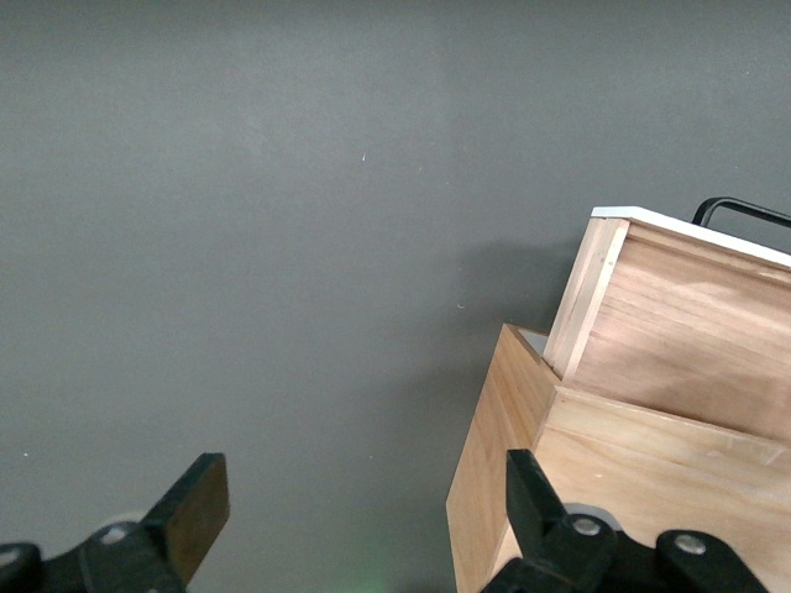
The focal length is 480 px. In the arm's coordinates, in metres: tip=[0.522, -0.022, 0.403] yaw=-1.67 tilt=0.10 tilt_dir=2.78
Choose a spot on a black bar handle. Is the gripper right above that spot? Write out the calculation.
Black bar handle: pixel (743, 206)
Going straight down, the gripper lands at: (399, 289)
Error right in the image: about 0.295 m
Error up in the image: about 0.092 m
Image right, in the arm's axes = (cos(yaw), sin(yaw)) = (cos(-1.67), sin(-1.67)) = (-0.099, -0.995)
Image up, in the arm's axes = (-sin(yaw), cos(yaw)) = (0.995, -0.099)
Move = error right * image right + error up * image up = 0.295 * (-0.099, -0.995) + 0.092 * (0.995, -0.099) = (0.062, -0.303) m
Target = tip + move = (0.522, -0.022) + (0.062, -0.303) = (0.584, -0.325) m
Length of the move = sqrt(0.062^2 + (-0.303)^2) = 0.309 m
Lined up (within 0.02 m)? 0.309 >= 0.02, so no
